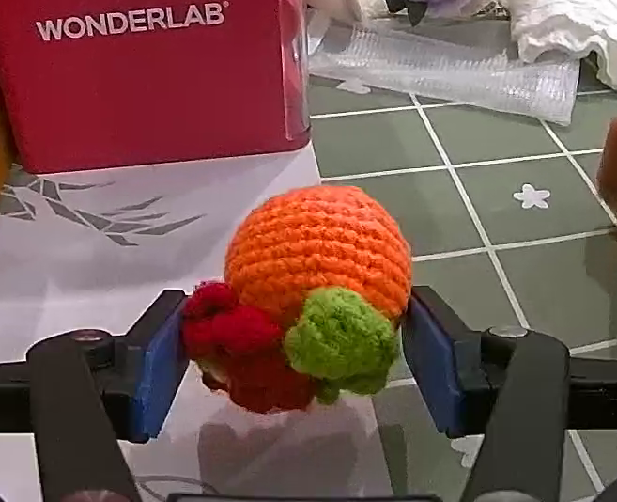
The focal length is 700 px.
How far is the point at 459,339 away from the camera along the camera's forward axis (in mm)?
114

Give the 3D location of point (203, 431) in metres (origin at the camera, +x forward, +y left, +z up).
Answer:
(0.172, 0.026, -0.046)

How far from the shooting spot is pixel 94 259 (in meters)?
0.218

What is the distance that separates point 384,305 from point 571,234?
0.115 metres

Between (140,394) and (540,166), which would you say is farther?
(540,166)

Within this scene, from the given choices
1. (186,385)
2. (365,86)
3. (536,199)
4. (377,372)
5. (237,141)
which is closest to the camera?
(377,372)

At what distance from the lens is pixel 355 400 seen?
17.7 cm

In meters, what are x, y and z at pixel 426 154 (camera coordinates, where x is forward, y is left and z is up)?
(0.259, -0.044, 0.036)

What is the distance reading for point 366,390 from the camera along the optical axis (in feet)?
0.427

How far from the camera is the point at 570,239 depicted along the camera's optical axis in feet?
0.719

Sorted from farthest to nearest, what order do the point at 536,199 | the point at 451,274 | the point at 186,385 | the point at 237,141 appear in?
the point at 237,141, the point at 536,199, the point at 451,274, the point at 186,385

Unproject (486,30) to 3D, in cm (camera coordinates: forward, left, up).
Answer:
(32.7, -8.9, 10.7)

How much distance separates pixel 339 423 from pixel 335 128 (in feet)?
0.453

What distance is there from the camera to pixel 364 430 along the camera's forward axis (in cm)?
17.1

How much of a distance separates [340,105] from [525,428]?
8.89 inches

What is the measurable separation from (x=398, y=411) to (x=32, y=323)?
0.356ft

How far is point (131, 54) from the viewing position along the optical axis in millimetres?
229

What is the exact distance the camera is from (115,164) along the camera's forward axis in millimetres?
258

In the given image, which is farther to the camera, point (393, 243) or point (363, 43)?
point (363, 43)

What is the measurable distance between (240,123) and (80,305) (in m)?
0.092

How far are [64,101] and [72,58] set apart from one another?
0.057 feet

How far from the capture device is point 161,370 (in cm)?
11.7

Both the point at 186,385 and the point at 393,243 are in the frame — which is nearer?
the point at 393,243
